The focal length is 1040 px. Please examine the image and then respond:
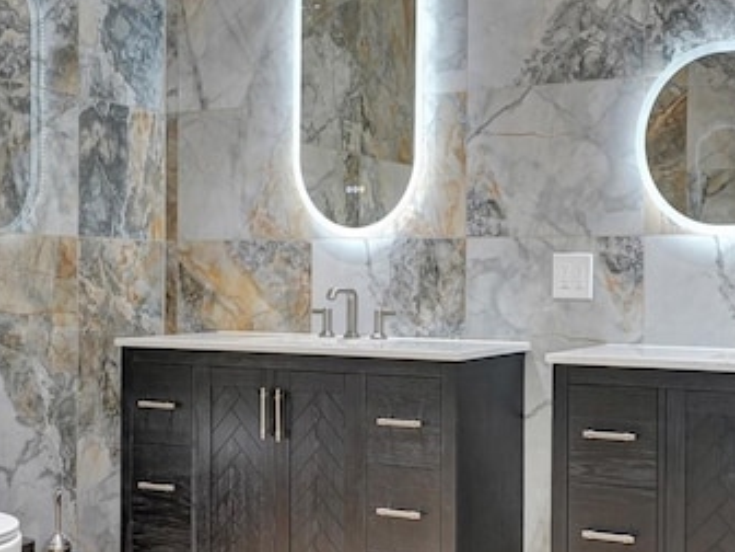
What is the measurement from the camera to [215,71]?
388 cm

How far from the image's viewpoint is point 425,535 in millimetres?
2865

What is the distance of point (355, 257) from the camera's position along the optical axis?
11.7 feet

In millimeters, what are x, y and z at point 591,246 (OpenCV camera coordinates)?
(696, -92, 3185)

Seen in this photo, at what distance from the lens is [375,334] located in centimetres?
347

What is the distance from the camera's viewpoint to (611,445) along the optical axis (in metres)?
2.64

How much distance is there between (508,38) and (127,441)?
5.88 ft

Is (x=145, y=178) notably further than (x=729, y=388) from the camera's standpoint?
Yes

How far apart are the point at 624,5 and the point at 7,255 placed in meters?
2.09

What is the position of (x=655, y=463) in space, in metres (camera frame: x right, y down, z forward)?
(0.73, 0.47, 2.58)

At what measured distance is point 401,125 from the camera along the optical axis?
11.4 ft

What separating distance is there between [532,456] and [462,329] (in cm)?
47

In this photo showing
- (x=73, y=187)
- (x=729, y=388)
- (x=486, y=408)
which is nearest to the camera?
(x=729, y=388)

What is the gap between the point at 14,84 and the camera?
3384mm

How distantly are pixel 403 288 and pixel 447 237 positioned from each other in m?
0.23

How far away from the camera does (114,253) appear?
374 cm

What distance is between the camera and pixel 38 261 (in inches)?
136

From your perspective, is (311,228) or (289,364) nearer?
(289,364)

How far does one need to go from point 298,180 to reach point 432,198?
53cm

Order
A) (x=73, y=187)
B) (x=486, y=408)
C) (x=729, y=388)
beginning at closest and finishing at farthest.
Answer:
1. (x=729, y=388)
2. (x=486, y=408)
3. (x=73, y=187)

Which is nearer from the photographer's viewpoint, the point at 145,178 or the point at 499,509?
the point at 499,509

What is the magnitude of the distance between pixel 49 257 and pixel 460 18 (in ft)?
5.18

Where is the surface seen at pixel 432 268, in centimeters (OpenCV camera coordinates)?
(22, -3, 343)
